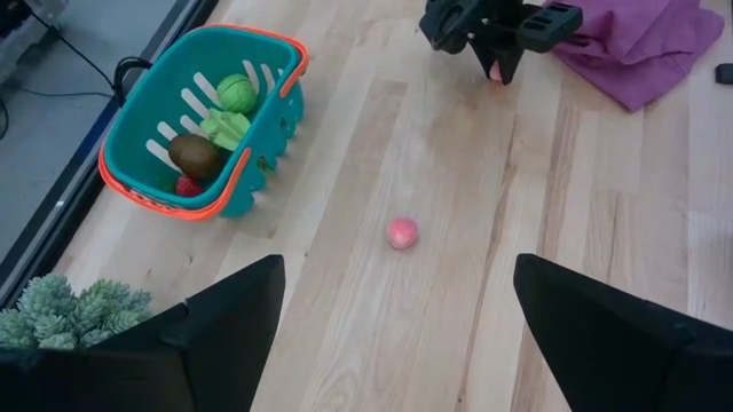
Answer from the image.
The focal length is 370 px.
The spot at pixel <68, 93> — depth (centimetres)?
About 174.2 centimetres.
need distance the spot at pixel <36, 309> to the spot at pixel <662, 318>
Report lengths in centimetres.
They're about 39.0 centimetres apart.
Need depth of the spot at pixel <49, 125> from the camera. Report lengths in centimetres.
Maybe 167.9 centimetres.
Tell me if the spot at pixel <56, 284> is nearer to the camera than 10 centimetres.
No.
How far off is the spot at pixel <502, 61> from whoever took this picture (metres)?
I'd estimate 0.408 metres.
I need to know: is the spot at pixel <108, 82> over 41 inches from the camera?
Yes.
